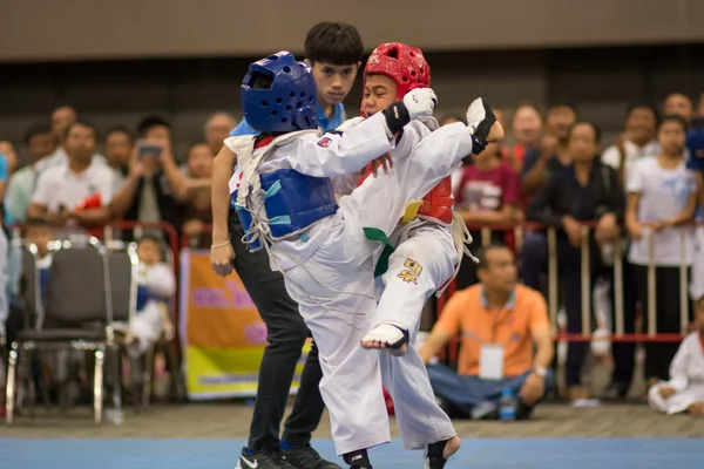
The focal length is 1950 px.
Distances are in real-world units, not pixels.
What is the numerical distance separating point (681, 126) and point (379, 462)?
526cm

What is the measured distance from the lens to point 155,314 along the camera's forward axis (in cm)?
1270

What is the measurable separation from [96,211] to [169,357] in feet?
3.69

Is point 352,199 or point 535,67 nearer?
point 352,199

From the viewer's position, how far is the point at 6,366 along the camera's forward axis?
41.6ft

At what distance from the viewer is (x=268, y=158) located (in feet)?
21.6

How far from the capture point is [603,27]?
1919 cm

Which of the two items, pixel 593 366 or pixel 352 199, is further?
pixel 593 366

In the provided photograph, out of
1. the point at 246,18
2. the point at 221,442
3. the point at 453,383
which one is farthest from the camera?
the point at 246,18

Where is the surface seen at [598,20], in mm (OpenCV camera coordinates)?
(2436, -2112, 19189)

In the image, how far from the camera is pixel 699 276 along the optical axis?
40.3 ft

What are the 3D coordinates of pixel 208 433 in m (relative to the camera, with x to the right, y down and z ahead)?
(-0.76, 1.05, 10.25)

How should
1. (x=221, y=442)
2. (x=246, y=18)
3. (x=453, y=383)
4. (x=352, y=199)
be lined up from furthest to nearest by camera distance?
(x=246, y=18) > (x=453, y=383) > (x=221, y=442) > (x=352, y=199)

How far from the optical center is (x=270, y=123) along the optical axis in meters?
6.59

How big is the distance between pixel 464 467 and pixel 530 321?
12.6 ft

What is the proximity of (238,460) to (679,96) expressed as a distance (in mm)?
7455

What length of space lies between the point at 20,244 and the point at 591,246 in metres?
3.67

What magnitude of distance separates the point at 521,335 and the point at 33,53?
10.3 m

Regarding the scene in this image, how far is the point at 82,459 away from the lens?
332 inches

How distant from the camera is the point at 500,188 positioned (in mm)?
12799

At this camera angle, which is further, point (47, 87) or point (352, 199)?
point (47, 87)

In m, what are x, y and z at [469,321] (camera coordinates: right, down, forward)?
(0.70, 0.52, 11.58)

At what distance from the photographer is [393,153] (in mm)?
6672
